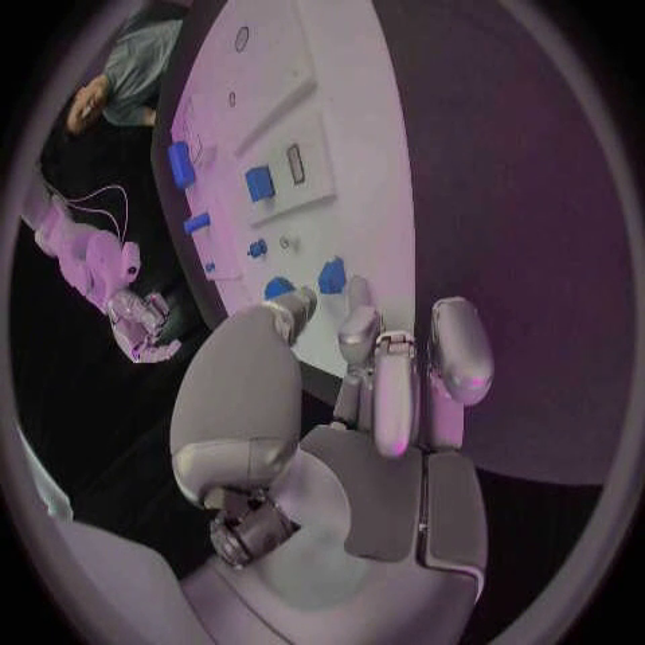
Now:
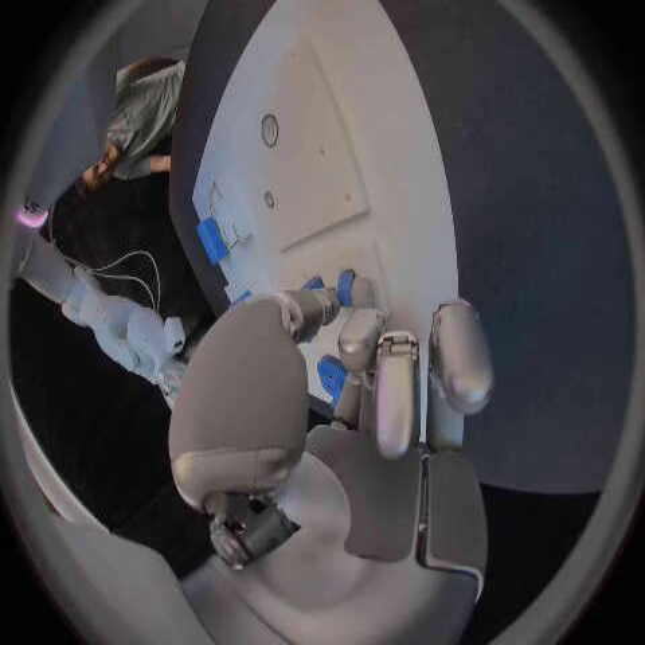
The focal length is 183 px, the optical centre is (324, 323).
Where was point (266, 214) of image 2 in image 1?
[228, 116]
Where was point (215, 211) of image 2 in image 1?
[187, 130]
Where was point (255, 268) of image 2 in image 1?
[215, 183]
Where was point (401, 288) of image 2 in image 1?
[346, 158]
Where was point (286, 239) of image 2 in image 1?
[242, 135]
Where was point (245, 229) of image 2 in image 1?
[210, 140]
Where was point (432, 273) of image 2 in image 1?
[378, 133]
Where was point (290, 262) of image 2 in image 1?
[244, 163]
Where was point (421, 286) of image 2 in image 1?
[367, 152]
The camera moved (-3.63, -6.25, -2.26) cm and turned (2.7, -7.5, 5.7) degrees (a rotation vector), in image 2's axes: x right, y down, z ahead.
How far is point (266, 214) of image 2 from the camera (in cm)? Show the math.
Match in image 1: (228, 116)
Lens distortion: too large to triangulate
Estimated depth ≈ 16.2 cm
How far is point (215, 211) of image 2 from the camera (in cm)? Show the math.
Match in image 1: (187, 130)
Lens distortion: too large to triangulate
Estimated depth ≈ 20.8 cm
